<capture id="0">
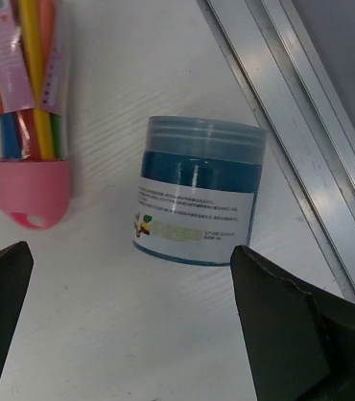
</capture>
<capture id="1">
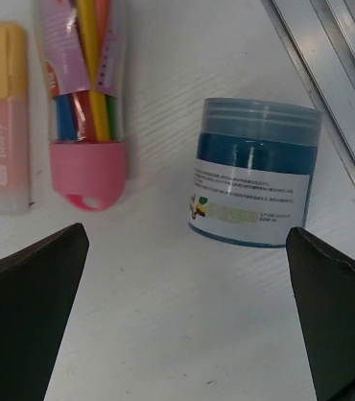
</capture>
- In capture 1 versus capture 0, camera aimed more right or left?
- left
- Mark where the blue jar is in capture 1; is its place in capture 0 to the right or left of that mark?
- left
